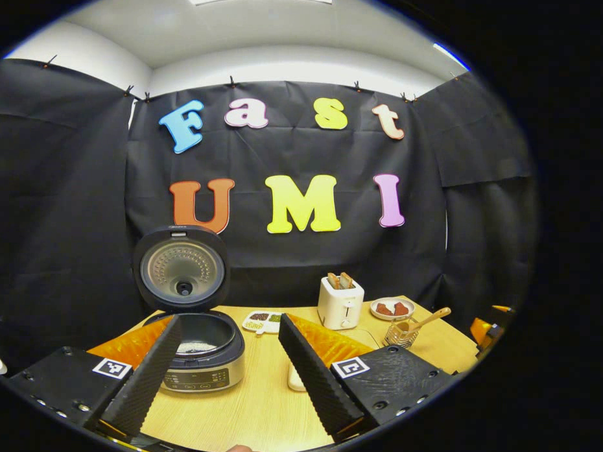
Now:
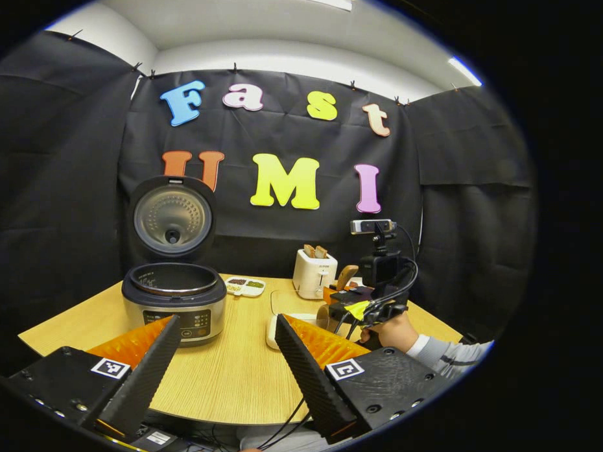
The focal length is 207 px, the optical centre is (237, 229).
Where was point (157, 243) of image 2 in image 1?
[170, 295]
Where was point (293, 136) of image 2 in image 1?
[305, 152]
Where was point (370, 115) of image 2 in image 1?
[381, 118]
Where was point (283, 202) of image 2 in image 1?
[301, 227]
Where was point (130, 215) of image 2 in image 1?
[138, 264]
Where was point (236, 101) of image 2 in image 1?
[239, 119]
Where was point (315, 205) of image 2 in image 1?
[336, 226]
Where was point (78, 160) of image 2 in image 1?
[83, 199]
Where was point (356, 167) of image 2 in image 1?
[375, 178]
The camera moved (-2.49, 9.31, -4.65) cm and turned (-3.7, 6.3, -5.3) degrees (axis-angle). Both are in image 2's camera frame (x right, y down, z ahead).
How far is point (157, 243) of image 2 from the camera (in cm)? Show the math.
Same point in image 1: (170, 295)
Lens distortion: too large to triangulate
Depth: about 49.6 cm
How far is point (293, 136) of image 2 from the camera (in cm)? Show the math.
Same point in image 1: (305, 152)
Lens distortion: too large to triangulate
Depth: about 90.0 cm
